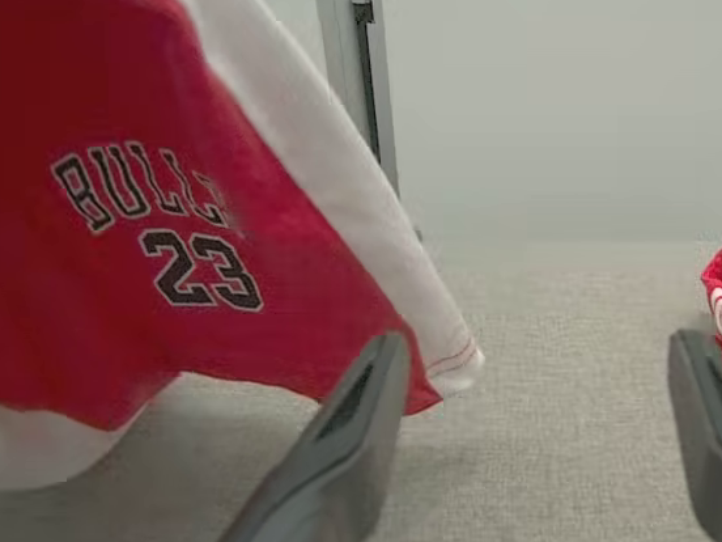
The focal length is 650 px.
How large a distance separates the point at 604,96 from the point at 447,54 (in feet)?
0.60

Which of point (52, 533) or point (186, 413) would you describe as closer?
point (52, 533)

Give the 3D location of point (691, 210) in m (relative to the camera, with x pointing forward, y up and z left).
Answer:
(0.732, 0.078, -0.402)

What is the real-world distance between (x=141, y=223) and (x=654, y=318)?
25.6cm

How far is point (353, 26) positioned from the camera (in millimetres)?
736

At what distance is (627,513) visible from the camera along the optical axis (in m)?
0.21

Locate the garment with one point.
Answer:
[16,202]

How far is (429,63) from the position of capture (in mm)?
728

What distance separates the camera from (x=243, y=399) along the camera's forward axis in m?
0.31

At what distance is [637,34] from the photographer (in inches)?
25.91

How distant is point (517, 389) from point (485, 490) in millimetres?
62

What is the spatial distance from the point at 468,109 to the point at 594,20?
0.554 ft

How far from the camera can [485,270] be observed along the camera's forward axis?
0.41 meters

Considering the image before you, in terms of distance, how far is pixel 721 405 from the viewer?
7.8 centimetres

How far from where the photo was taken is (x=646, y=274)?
0.38 meters

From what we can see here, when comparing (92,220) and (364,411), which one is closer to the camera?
(364,411)

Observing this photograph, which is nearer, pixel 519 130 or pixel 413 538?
pixel 413 538

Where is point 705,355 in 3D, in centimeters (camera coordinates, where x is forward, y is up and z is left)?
(8.7, -1.3, -5.1)
